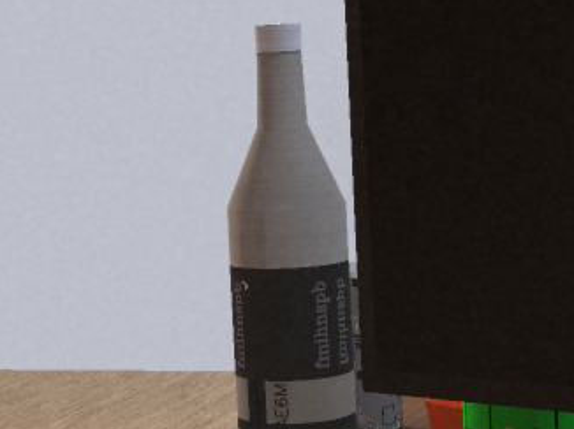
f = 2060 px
Say the depth of the bottle seen at [291, 289].
=> Measured from the camera, the bottle seen at [291, 289] is 128.1 cm away.
I want to know how far the spot at pixel [527, 210] is from the spot at pixel [333, 373].
=> The actual distance between the spot at pixel [527, 210] and the spot at pixel [333, 373] is close to 40.5 cm.
Which is nearest the camera out of the spot at pixel [294, 301] and the spot at pixel [509, 422]?
=> Comparing the spot at pixel [294, 301] and the spot at pixel [509, 422], the smaller distance from the camera belongs to the spot at pixel [509, 422].
Depth comparison between the spot at pixel [264, 424] and the spot at pixel [569, 37]: which is farther?
=> Looking at the spot at pixel [264, 424] and the spot at pixel [569, 37], the one further back is the spot at pixel [264, 424].
distance the spot at pixel [509, 422] and the bottle seen at [291, 289]
=> The real-world distance between the spot at pixel [509, 422] and the bottle seen at [291, 289] is approximately 26.3 cm.
Tell me the distance from the camera to the spot at pixel [333, 373].
=> The range from the camera to the spot at pixel [333, 373] is 129.5 cm.
What's the distance to the spot at pixel [527, 210] from the camera position?
=> The spot at pixel [527, 210] appears at a camera distance of 91.1 cm.
